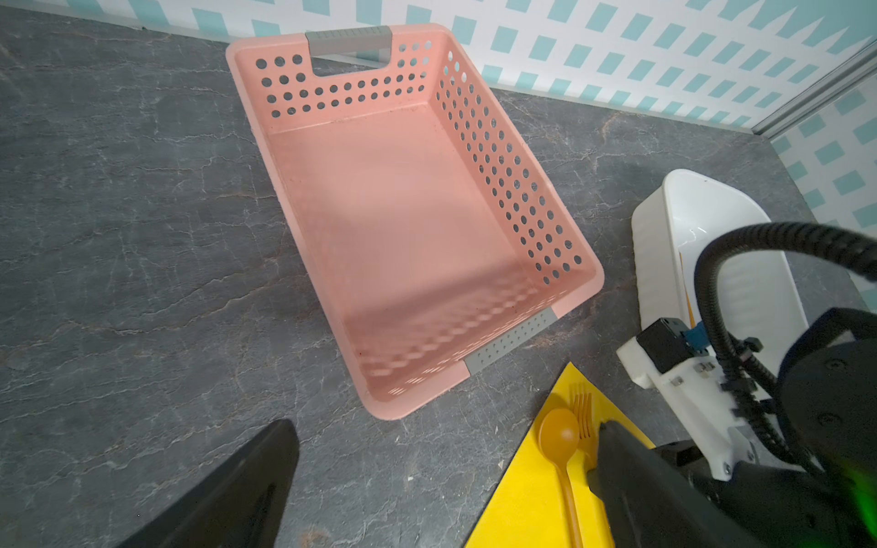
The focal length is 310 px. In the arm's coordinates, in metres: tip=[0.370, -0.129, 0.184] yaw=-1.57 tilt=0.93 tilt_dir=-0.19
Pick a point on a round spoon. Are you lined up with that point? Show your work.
Round spoon: pixel (558, 430)
Going straight down, the gripper lands at: (386, 427)
Error right in the image ≈ 0.147 m
Error up in the image ≈ -0.003 m
Image right, in the arm's axes = (cos(yaw), sin(yaw)) = (cos(-1.57), sin(-1.57)) = (0.001, -1.000)
Image up, in the arm's axes = (-sin(yaw), cos(yaw)) = (1.000, 0.001)
Move = error right × image right + error up × image up = 0.147 × (0.001, -1.000) + (-0.003) × (1.000, 0.001) = (-0.003, -0.147) m
New position = tip + move = (0.370, -0.129) + (-0.003, -0.147) = (0.367, -0.276) m
Distance to move = √((-0.003)² + (-0.147)²) = 0.147 m
Lined up (within 0.02 m)? 0.147 ≥ 0.02, so no
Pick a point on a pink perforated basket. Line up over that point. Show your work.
Pink perforated basket: pixel (449, 257)
Going straight down, the gripper lands at: (386, 427)
Error right in the image ≈ 0.052 m
Error up in the image ≈ 0.146 m
Image right, in the arm's axes = (cos(yaw), sin(yaw)) = (cos(-1.57), sin(-1.57)) = (0.001, -1.000)
Image up, in the arm's axes = (-sin(yaw), cos(yaw)) = (1.000, 0.001)
Move = error right × image right + error up × image up = 0.052 × (0.001, -1.000) + 0.146 × (1.000, 0.001) = (0.146, -0.052) m
New position = tip + move = (0.370, -0.129) + (0.146, -0.052) = (0.516, -0.181) m
Distance to move = √(0.146² + (-0.052)²) = 0.155 m
Lined up already (within 0.02 m)? 0.155 ≥ 0.02, so no
